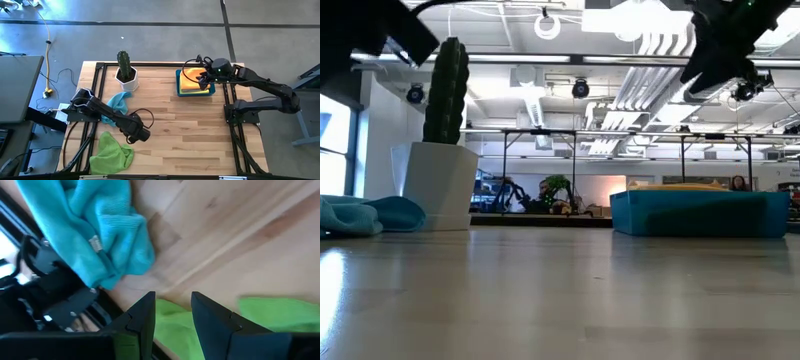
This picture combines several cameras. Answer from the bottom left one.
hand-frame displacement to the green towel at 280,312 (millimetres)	right: 124, then down: 50, then forward: 58
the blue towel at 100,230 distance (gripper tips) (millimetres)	134
